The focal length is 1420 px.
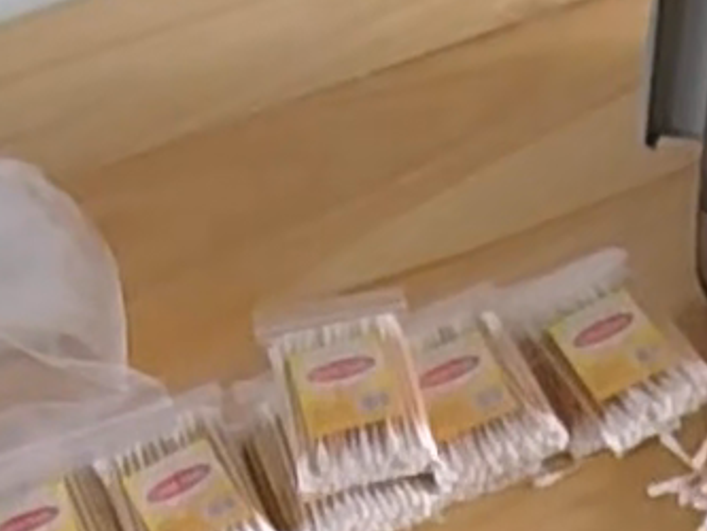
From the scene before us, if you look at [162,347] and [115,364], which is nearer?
[115,364]

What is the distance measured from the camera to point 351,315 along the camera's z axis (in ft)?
2.03

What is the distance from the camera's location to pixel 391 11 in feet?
2.65

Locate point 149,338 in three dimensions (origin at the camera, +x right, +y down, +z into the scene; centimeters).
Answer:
(-9.8, 3.5, 68.4)

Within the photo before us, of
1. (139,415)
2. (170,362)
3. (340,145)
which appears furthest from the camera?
(340,145)

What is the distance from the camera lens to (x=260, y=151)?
754 millimetres

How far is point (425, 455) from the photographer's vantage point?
1.881 feet

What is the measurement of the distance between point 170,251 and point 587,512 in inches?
9.86

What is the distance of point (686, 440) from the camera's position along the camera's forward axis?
61.5 cm

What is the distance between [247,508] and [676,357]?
0.19 meters

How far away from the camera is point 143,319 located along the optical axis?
69.1 centimetres

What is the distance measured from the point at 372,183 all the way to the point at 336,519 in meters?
0.23

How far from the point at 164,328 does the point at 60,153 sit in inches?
4.64

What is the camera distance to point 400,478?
58.0 cm

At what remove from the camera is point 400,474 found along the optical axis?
573mm

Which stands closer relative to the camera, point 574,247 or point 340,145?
point 574,247

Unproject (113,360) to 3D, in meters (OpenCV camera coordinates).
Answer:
(-0.097, 0.038, 0.573)

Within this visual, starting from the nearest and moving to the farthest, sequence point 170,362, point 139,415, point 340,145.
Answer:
1. point 139,415
2. point 170,362
3. point 340,145

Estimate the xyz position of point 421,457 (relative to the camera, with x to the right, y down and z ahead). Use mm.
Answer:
(27, 78, 573)

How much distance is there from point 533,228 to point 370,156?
10.4cm

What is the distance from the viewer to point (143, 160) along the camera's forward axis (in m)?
0.74

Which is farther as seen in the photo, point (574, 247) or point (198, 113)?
point (198, 113)

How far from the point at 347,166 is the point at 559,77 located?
0.12 meters
